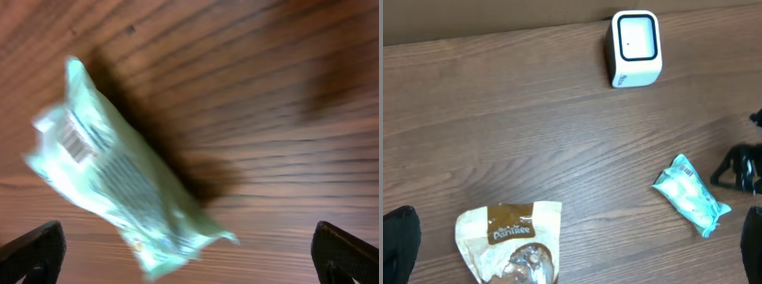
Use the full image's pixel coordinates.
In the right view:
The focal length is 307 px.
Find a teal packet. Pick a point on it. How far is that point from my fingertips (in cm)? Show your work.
Where the fingertips would meet: at (574, 223), depth ~ 9.5 cm
Teal packet: at (693, 195), depth ~ 50.9 cm
Forward = object depth - fingertip depth = 50.9 - 9.5 = 41.4 cm
Right of the fingertips ~ 19.4 cm
Down from the fingertips ~ 9.9 cm
Distance = sqrt(forward**2 + right**2 + down**2) = sqrt(41.4**2 + 19.4**2 + 9.9**2) = 46.8 cm
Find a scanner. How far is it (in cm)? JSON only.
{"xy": [636, 47], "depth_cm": 55.2}
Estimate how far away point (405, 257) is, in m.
0.089
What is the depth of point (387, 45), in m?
0.559
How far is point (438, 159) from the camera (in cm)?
50.3
